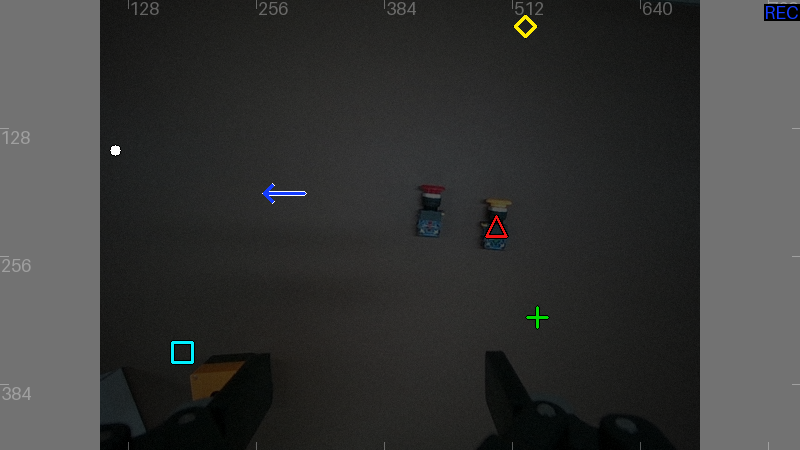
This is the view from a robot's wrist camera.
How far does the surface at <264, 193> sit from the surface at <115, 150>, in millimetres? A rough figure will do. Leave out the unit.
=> 232
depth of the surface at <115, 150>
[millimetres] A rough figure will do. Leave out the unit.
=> 544
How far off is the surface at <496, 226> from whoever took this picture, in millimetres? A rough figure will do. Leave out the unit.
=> 547
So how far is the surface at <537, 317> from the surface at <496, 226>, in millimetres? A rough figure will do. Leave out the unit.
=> 173
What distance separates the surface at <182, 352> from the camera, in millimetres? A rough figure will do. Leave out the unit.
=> 575
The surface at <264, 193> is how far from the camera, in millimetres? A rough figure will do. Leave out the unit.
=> 557
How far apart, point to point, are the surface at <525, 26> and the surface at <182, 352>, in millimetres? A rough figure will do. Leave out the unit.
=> 739
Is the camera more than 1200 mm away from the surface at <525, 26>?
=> no
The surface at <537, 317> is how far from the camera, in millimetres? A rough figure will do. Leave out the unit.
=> 589
